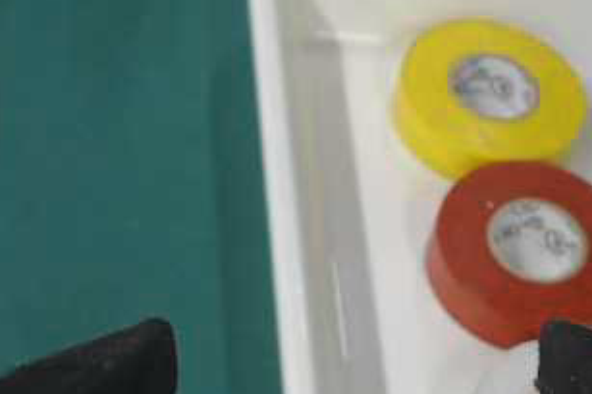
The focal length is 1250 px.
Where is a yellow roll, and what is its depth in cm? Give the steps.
Position in the image: (486, 95)
Edge pixels: (393, 111), (577, 75)
Size in the image = √((577 - 393)² + (111 - 75)²) = 187 px
True size ≈ 7.5 cm
Distance from the camera = focal length × true size / size in the image = 1250 × 7.5 / 187 = 50.1 cm
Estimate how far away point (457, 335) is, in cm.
43.3
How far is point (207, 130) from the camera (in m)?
0.465
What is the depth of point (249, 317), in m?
0.423
